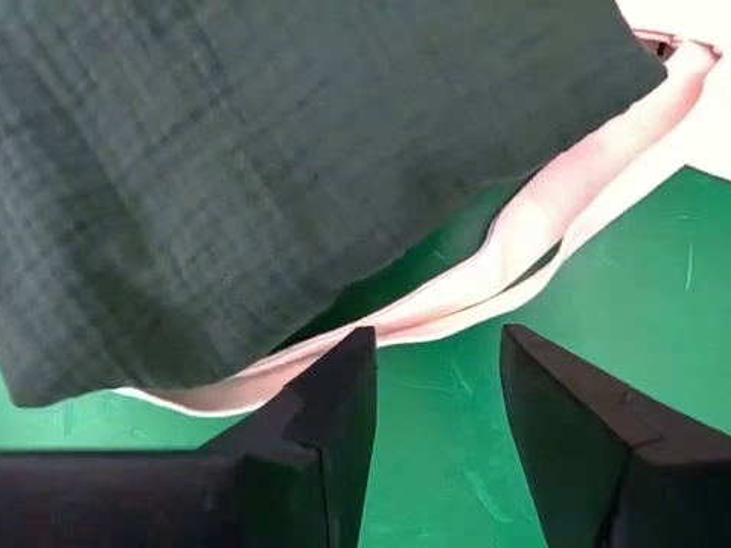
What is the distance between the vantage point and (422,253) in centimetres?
18.4

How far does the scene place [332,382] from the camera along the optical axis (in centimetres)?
7.7

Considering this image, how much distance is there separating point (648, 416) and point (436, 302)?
11.0 centimetres

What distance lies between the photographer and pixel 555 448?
3.06 inches

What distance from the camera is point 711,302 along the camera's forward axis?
17.3 cm

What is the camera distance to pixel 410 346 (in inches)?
7.36

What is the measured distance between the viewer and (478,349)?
0.183 metres

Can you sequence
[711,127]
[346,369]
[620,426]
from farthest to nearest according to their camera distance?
[711,127], [346,369], [620,426]

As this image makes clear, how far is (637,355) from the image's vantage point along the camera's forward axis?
0.176 meters

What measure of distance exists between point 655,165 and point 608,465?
0.141 metres

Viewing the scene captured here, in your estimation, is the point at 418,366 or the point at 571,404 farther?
the point at 418,366

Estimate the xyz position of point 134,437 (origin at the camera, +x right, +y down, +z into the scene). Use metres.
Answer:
(-0.092, 0.066, 0.201)

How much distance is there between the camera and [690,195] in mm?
174

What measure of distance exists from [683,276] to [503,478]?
3.95 inches

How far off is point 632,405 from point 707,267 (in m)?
0.140

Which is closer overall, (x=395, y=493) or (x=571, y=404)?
(x=571, y=404)

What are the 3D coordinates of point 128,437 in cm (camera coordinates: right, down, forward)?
(-9.5, 6.6, 20.2)

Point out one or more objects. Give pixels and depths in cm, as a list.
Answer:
- strap (559,229): 17.1 cm
